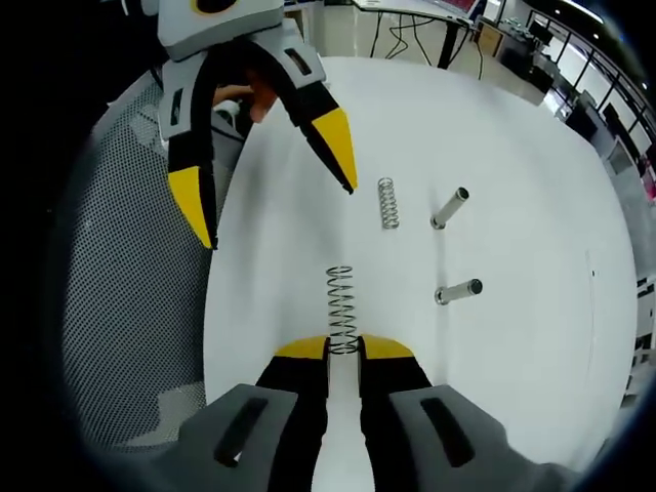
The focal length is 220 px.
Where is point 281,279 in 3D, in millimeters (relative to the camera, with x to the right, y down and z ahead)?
(-49, 33, 188)

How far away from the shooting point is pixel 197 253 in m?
0.213

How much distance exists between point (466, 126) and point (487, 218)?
168 millimetres

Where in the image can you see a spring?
(343, 301)

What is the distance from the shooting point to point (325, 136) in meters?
0.109

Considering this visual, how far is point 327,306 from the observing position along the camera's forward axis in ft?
0.586

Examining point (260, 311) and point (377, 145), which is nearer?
point (260, 311)

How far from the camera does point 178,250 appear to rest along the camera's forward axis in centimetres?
19.0

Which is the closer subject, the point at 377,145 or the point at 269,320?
the point at 269,320

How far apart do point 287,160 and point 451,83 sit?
0.386m

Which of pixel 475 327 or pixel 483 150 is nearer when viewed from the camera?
pixel 475 327

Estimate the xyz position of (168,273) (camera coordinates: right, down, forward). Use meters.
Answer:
(-0.174, 0.032, 0.174)

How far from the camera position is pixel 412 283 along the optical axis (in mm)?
184

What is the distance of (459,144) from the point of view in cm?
24.6

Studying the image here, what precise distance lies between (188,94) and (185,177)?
0.051m

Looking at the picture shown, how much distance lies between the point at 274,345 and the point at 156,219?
6.76 inches

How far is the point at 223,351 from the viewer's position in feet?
0.536

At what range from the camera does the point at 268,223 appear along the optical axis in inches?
8.16
